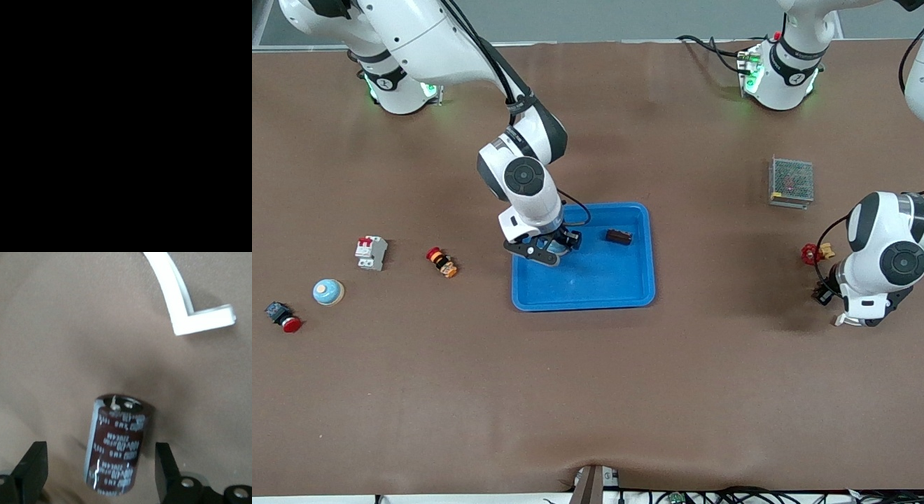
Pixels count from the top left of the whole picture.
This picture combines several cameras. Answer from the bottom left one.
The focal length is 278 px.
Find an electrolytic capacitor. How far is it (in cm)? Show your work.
Location: (117, 444)
Edge pixels: (107, 495), (124, 395)
Size in pixels = √((124 - 107)² + (495 - 395)²) = 101 px
Physical size ≈ 5.2 cm
Distance from the camera = focal length · physical size / size in pixels = 278 · 5.2 / 101 = 14.3 cm
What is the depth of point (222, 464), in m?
0.154
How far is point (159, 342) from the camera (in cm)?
15.0
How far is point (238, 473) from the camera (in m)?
0.152
